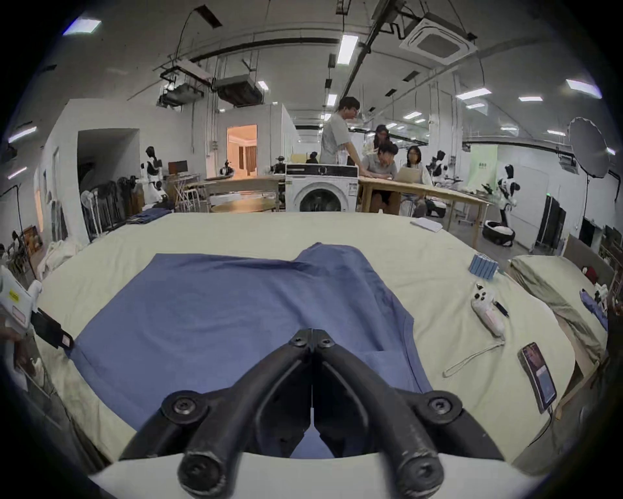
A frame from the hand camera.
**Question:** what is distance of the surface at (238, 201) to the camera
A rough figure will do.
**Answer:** 205cm or so.

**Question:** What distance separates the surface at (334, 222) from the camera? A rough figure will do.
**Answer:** Estimated at 84cm.

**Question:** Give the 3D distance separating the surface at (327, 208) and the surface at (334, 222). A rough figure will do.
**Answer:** About 73cm, straight-line.

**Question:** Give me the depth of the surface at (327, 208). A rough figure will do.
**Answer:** Estimated at 154cm.

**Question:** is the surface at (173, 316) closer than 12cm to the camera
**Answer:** no

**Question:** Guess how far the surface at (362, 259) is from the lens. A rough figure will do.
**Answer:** 46cm or so.

